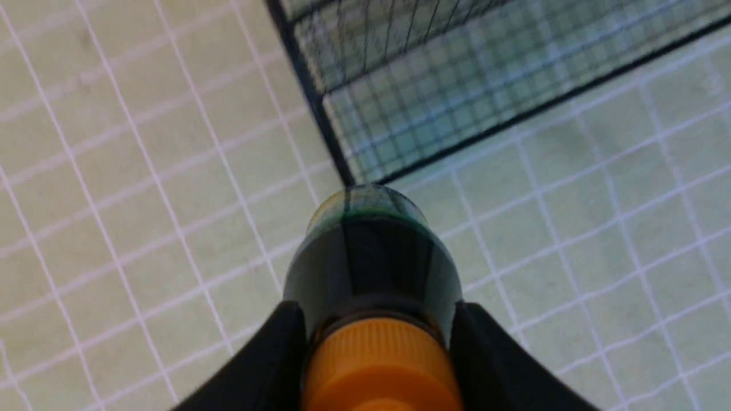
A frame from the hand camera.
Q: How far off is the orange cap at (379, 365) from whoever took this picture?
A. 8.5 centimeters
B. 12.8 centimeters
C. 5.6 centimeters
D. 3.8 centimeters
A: A
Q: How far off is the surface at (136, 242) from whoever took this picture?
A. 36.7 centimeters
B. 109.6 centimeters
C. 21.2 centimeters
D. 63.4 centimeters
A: A
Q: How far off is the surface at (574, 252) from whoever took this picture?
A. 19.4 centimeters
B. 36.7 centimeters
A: B
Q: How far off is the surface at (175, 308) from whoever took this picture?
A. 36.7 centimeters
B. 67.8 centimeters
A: A
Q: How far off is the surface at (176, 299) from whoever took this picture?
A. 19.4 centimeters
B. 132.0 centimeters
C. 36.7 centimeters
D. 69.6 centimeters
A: C
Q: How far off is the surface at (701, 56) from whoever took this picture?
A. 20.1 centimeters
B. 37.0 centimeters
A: B
